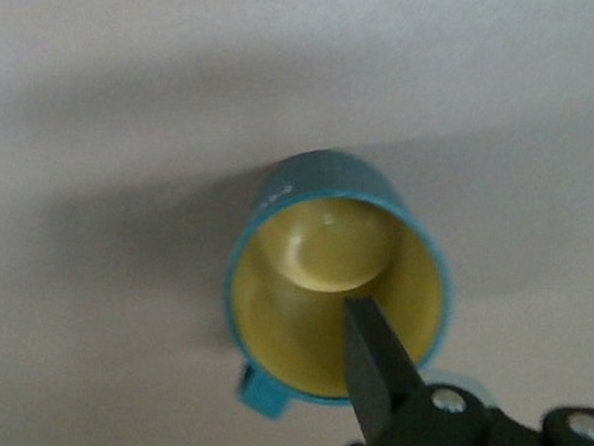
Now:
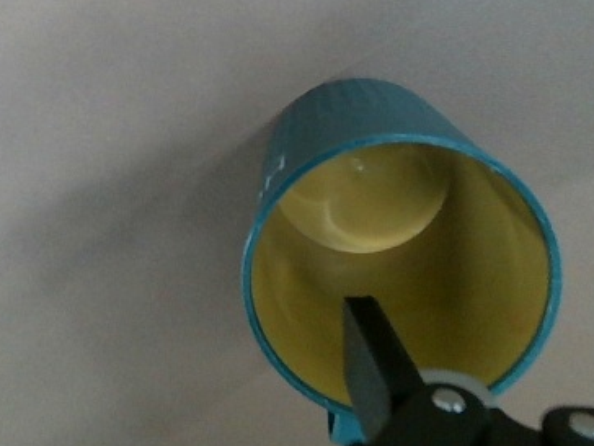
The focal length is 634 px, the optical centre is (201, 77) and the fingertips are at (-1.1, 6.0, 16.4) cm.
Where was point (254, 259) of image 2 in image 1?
[239, 262]
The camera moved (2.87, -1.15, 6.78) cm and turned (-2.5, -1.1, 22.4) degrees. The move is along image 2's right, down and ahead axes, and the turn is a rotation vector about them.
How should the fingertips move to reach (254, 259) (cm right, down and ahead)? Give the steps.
Same point in image 1: (239, 262)
Lens distortion: small
Without the rotation = (239, 262) rotated by (2.5, 1.1, -22.4) degrees = (312, 203)
Shift in x = 312 − 254 = 58 px
Pixels from centre = 312 − 201 = 111 px
Depth = (focal length × move right − pixels from centre × move ahead) / shift = (634 × 2.87 − 111 × 6.78) / 58 = (1819.58 − 752.58) / 58 = 1067 / 58 = 18.4 cm
Right of the camera = (x − centre x) × depth / focal length = (254 − 201) × 18.4 / 634 = 1.5 cm
Down from the camera = (y − centre y) × depth / focal length = (259 − 77) × 18.4 / 634 = 5.3 cm
From the fingertips = (right, down, depth) − fingertips = (1.5, 5.3, 18.4) − (-1.1, 6.0, 16.4) = (2.6, -0.7, 2.0) cm
Between the fingers? no
